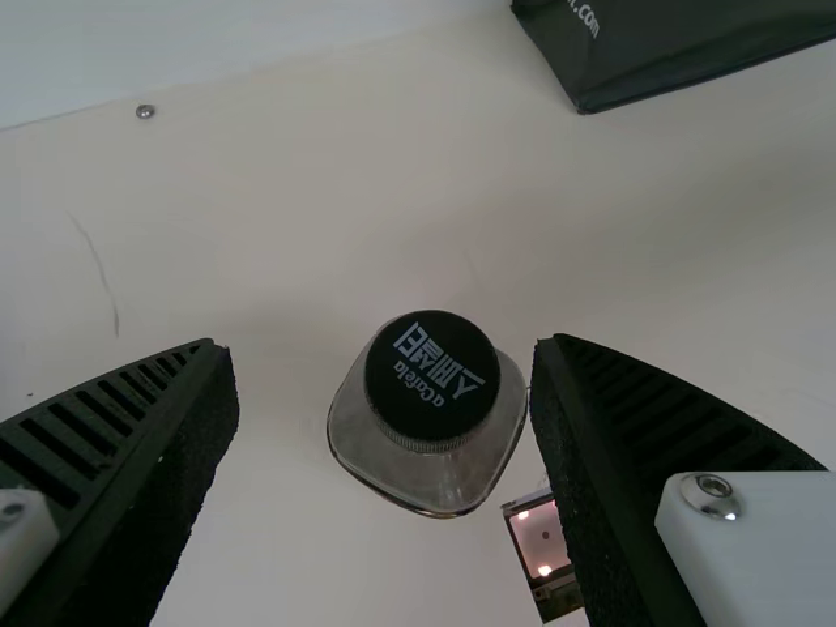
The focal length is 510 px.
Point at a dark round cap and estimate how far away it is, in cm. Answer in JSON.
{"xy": [431, 362], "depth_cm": 14.5}
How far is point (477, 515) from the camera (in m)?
0.283
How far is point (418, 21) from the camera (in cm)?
42.9
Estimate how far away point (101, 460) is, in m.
0.079
